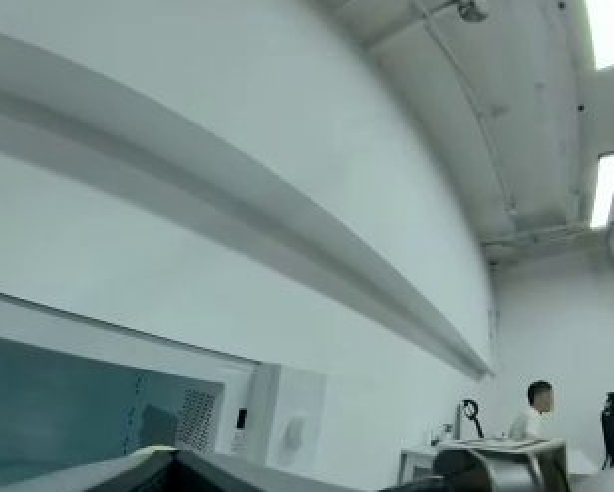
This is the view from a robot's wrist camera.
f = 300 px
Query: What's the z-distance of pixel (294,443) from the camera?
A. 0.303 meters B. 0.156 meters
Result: A.
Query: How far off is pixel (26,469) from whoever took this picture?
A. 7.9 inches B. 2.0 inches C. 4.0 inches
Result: A.
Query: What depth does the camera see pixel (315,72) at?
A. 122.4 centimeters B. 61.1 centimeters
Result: A.
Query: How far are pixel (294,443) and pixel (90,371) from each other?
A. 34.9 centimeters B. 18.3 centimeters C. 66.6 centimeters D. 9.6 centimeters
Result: A.
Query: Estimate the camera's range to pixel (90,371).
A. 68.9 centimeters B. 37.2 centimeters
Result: B.
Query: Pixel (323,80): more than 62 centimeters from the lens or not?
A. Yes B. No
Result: A.
